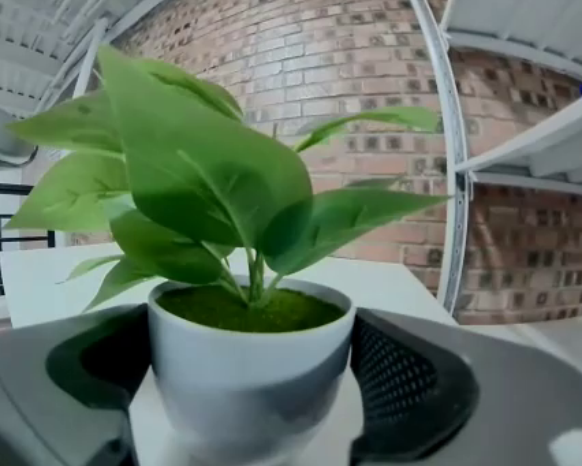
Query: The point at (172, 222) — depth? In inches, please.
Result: 2.4 inches
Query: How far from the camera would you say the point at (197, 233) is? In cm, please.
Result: 6.6 centimeters
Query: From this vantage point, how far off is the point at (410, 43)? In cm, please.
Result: 46.1 centimeters
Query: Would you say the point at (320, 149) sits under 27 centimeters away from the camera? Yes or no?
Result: no
